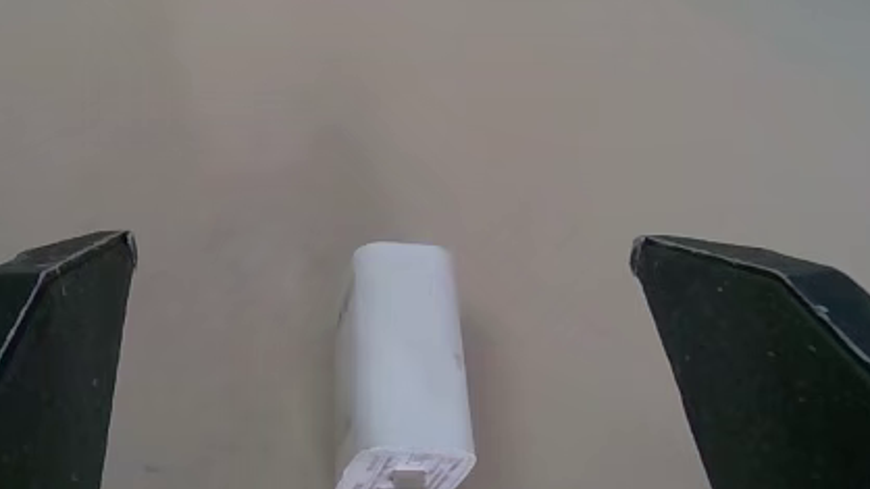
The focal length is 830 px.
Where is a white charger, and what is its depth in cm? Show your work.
Location: (404, 375)
Opposite edges: (339, 405), (470, 406)
Size in the image = √((470 - 339)² + (406 - 405)²) = 131 px
Real size ≈ 2.7 cm
Distance from the camera = focal length · real size / size in the image = 830 · 2.7 / 131 = 17.1 cm
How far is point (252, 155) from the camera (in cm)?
23.1
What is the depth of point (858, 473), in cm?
6.5
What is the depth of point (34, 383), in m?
0.070
